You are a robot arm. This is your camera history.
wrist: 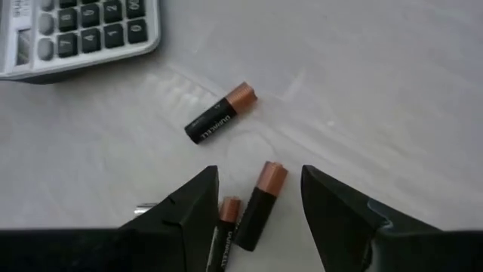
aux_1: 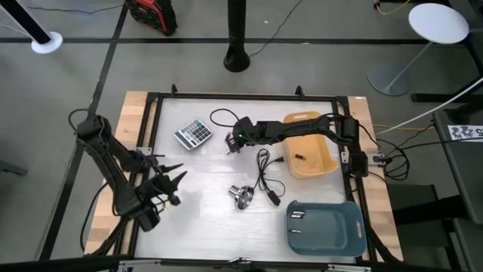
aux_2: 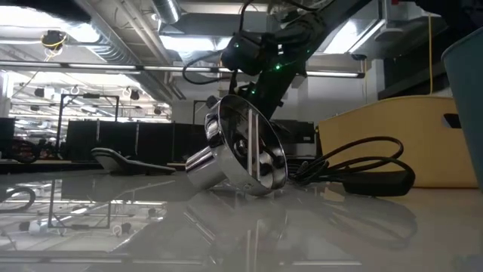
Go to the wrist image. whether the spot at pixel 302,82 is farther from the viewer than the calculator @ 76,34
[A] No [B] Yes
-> A
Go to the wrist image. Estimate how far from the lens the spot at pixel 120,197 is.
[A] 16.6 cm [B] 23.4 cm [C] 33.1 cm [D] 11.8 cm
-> A
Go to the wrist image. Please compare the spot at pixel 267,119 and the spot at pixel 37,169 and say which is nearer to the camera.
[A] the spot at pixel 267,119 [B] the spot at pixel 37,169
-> A
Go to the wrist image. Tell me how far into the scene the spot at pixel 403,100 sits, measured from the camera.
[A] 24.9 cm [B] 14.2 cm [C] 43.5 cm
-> B
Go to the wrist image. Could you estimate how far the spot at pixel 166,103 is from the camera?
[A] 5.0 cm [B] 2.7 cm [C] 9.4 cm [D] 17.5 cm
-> D
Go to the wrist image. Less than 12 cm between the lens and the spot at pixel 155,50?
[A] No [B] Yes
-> A
